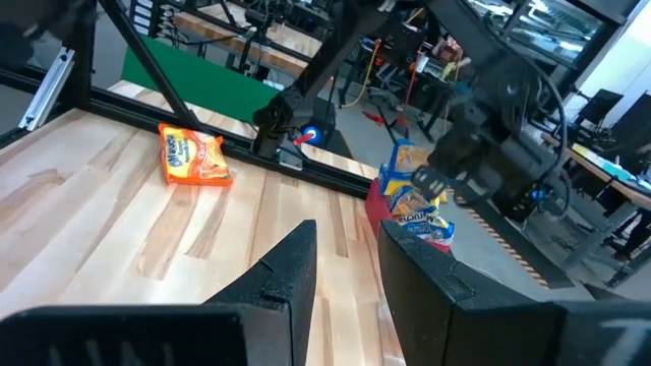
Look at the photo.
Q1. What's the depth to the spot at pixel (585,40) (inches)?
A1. About 167.7 inches from the camera.

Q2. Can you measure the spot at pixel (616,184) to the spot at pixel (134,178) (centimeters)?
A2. Roughly 328.0 centimeters in a straight line.

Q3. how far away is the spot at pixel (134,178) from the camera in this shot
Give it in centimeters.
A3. Roughly 51.8 centimeters from the viewpoint.

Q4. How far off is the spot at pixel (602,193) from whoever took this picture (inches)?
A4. Roughly 108.9 inches from the viewpoint.

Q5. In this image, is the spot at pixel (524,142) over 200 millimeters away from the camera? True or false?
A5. true

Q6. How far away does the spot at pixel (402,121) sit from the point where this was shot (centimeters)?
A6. 453.3 centimeters, roughly.

